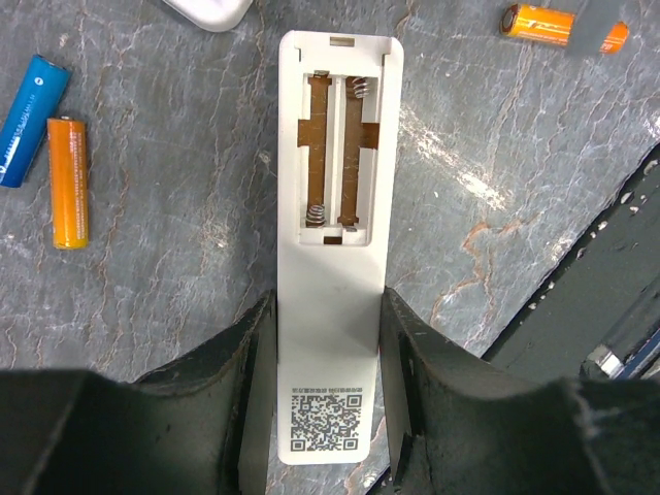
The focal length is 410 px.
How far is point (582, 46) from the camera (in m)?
0.15
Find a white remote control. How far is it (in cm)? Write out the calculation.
Location: (332, 278)
Endpoints: (335, 463), (341, 33)
Size in the image = √((341 − 335)² + (463 − 33)²) = 430 px
Real size ≈ 14.5 cm
Depth = focal length × real size ÷ size in the image = 410 × 14.5 ÷ 430 = 13.8 cm
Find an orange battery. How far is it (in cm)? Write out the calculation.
Location: (67, 184)
Endpoints: (66, 118), (72, 249)
Size in the image = √((72 − 66)² + (249 − 118)²) = 131 px
Real size ≈ 4.3 cm
Depth = focal length × real size ÷ size in the image = 410 × 4.3 ÷ 131 = 13.5 cm
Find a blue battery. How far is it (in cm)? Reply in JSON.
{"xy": [31, 119], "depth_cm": 12.5}
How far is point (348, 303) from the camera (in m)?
0.13
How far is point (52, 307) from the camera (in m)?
0.15
